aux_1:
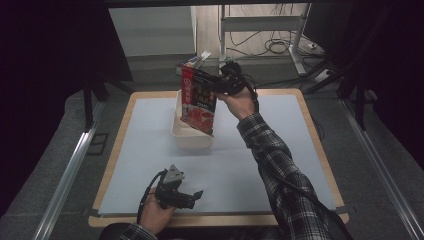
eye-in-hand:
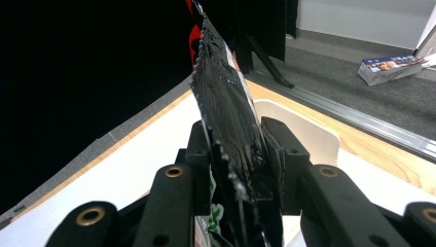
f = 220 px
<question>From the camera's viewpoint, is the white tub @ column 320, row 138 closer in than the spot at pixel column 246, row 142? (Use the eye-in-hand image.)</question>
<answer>No</answer>
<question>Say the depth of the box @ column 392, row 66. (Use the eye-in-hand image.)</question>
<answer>122.6 cm</answer>
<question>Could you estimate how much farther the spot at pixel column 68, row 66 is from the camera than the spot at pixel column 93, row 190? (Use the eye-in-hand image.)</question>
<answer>34.3 cm</answer>
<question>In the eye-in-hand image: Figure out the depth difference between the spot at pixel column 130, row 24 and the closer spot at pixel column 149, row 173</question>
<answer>41.9 cm</answer>
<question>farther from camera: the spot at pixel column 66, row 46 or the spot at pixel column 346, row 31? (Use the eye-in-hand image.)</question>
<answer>The spot at pixel column 346, row 31</answer>
